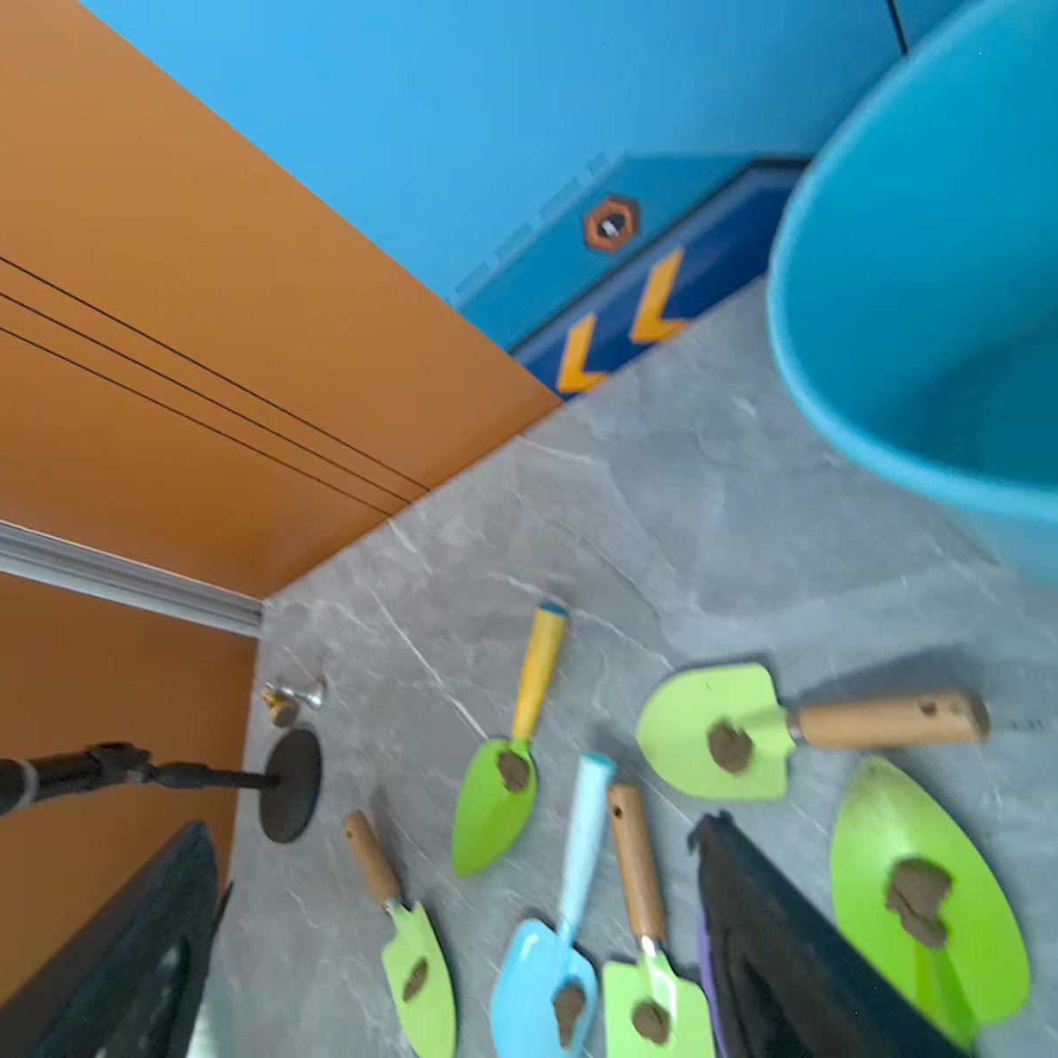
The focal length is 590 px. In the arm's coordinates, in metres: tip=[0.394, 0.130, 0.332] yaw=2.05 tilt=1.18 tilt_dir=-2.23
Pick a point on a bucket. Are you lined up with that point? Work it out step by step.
Bucket: pixel (1048, 266)
Spot straight below the gripper: (927, 884)
Error right in the picture ~ 0.143 m
Error up in the picture ~ 0.250 m
Picture right, in the arm's axes = (cos(yaw), sin(yaw)) = (cos(2.05), sin(2.05)) = (-0.461, 0.887)
Picture up, in the arm's axes = (-sin(yaw), cos(yaw)) = (-0.887, -0.461)
Move = error right * picture right + error up * picture up = 0.143 * (-0.461, 0.887) + 0.250 * (-0.887, -0.461) = (-0.288, 0.012) m
Target = tip + move = (0.394, 0.130) + (-0.288, 0.012) = (0.106, 0.142) m
Length of the move = sqrt((-0.288)**2 + 0.012**2) = 0.288 m
Lined up (within 0.02 m)? 0.288 >= 0.02, so no
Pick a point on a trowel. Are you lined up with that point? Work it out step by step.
Trowel: pixel (502, 784)
Spot straight below the gripper: (927, 884)
Error right in the picture ~ -0.270 m
Error up in the picture ~ 0.067 m
Picture right, in the arm's axes = (cos(yaw), sin(yaw)) = (cos(2.05), sin(2.05)) = (-0.461, 0.887)
Picture up, in the arm's axes = (-sin(yaw), cos(yaw)) = (-0.887, -0.461)
Move = error right * picture right + error up * picture up = -0.270 * (-0.461, 0.887) + 0.067 * (-0.887, -0.461) = (0.065, -0.270) m
Target = tip + move = (0.394, 0.130) + (0.065, -0.270) = (0.459, -0.140) m
Length of the move = sqrt(0.065**2 + (-0.270)**2) = 0.278 m
Lined up (within 0.02 m)? 0.278 >= 0.02, so no
